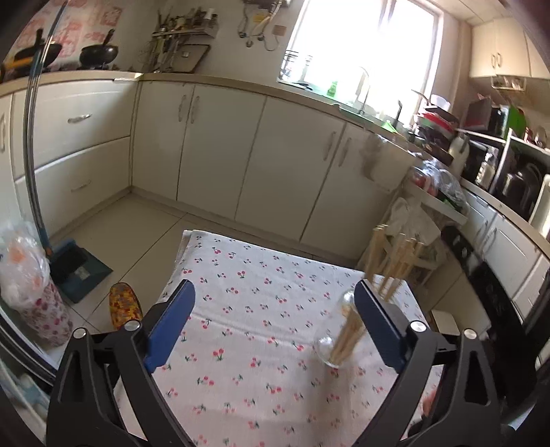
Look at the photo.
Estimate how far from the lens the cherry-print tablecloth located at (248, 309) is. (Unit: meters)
0.30 m
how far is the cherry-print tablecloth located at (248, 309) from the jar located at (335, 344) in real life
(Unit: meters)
0.14 m
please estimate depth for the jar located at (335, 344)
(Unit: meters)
0.23 m
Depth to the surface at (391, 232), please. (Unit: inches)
32 in
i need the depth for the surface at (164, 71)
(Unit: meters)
1.07 m
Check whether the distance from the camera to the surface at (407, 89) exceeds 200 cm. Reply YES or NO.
NO
